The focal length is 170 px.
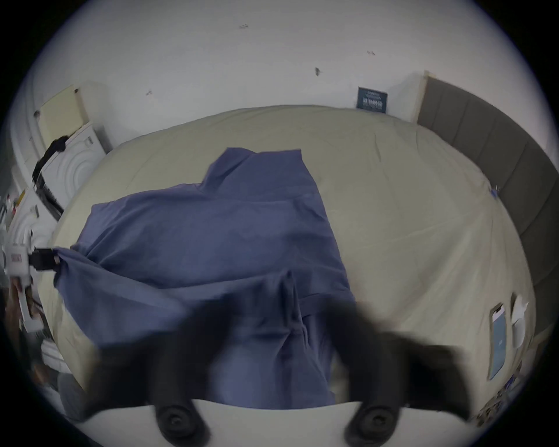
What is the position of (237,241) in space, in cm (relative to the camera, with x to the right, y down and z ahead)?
(-5.0, 2.1, 19.1)

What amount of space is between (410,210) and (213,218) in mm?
305

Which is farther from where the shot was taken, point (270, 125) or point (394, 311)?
point (270, 125)

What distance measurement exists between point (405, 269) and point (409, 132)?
59.5 cm

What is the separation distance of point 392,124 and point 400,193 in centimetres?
48.2

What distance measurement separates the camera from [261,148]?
355 mm

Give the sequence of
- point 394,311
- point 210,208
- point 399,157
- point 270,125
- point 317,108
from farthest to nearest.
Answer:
point 317,108 > point 270,125 > point 399,157 > point 210,208 > point 394,311

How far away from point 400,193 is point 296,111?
0.536 metres

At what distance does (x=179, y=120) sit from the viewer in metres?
0.743

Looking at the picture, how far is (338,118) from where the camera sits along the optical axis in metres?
0.497

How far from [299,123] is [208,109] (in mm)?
614

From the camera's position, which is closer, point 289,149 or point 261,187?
point 261,187

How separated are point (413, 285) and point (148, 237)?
365mm

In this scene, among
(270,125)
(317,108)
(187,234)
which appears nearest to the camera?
(187,234)

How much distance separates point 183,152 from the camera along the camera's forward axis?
0.398 m

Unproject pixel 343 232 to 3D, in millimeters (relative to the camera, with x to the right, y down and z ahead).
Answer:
(83, 11, 206)

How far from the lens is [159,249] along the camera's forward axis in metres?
0.186

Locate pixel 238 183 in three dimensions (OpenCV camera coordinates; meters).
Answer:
(-0.063, -0.062, 0.245)

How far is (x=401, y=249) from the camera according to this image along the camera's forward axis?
18.1 cm

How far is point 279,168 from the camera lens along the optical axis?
10.35 inches

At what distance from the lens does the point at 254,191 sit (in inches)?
9.30

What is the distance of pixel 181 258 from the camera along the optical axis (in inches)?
7.08

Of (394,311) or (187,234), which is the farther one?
(187,234)
